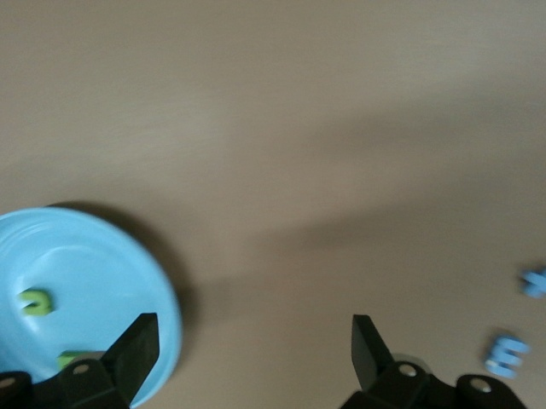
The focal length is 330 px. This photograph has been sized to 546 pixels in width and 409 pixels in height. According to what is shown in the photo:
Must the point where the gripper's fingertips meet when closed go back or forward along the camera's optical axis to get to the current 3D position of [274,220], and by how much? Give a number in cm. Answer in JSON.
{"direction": "forward", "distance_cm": 11.3}

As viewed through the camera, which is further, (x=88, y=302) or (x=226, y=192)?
(x=88, y=302)

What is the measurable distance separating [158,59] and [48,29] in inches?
3.38

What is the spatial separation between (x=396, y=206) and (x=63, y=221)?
0.276m

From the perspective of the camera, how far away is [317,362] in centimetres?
30.6

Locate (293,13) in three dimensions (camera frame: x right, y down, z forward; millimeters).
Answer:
(13, -144, 242)

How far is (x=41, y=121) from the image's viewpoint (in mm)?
265

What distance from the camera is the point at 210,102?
0.258m

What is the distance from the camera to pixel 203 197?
10.82 inches

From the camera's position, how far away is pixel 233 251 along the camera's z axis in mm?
284

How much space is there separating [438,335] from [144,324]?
266mm

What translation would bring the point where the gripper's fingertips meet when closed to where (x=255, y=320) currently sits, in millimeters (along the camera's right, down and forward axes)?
(-8, 40, 134)

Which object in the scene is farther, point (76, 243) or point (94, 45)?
point (76, 243)

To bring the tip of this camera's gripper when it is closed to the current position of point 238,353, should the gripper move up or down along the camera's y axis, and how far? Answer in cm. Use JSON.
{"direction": "down", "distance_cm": 7.3}

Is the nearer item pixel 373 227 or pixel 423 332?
pixel 373 227

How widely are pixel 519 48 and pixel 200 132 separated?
248 mm

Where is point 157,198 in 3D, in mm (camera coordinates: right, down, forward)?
(-99, -8, 276)

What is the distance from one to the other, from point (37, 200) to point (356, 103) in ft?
0.911

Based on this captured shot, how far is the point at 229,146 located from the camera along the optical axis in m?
0.265

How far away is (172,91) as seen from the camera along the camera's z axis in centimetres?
25.7

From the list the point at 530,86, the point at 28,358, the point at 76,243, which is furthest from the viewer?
the point at 28,358

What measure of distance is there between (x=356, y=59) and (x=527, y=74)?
0.425 feet

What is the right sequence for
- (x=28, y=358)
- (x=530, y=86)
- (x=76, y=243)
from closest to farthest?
(x=530, y=86)
(x=76, y=243)
(x=28, y=358)

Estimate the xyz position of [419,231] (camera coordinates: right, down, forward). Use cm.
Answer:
(12.0, 1.9, 27.6)

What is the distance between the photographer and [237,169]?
0.269 metres

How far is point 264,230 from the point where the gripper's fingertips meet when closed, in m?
0.123

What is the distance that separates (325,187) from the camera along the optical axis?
270 millimetres
